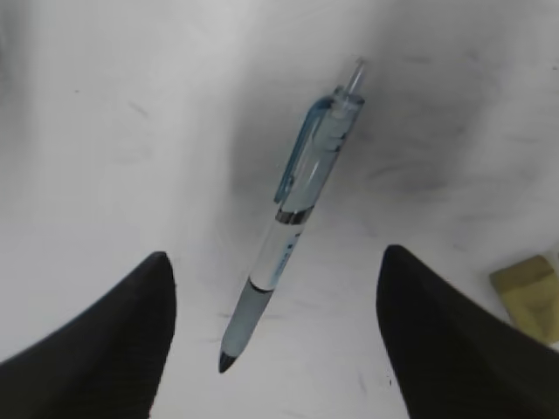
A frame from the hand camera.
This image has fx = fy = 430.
- planar end effector move to the pen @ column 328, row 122: right: 0.019m, then up: 0.034m
- the yellow-brown eraser offset from gripper (L/R): right: 0.095m
- Cam-frame end effector up/down to face the yellow-brown eraser: down
